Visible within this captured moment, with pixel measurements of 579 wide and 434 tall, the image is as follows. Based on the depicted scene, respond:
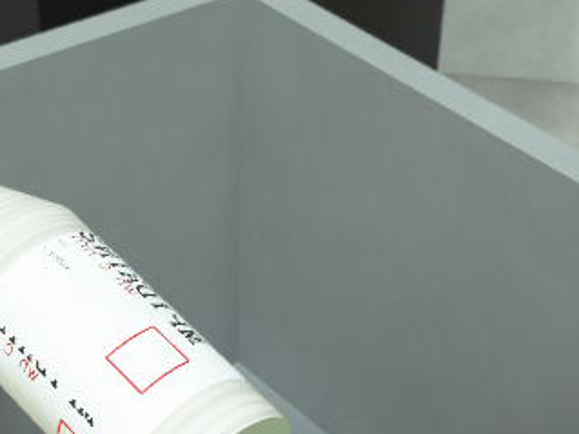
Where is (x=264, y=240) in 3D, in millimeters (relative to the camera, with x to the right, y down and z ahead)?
(-10, 9, 577)

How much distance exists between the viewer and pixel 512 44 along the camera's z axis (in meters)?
2.424

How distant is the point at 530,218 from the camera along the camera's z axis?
0.455 metres

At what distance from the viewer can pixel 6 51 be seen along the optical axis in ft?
1.605

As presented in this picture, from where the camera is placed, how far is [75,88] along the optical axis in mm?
502

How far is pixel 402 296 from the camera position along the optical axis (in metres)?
0.520

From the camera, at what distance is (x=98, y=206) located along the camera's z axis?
533mm

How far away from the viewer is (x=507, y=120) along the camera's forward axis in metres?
0.463

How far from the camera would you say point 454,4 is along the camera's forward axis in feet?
7.859

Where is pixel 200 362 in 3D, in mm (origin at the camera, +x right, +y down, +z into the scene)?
(-23, 37, 383)

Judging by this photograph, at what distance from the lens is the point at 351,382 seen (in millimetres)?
563
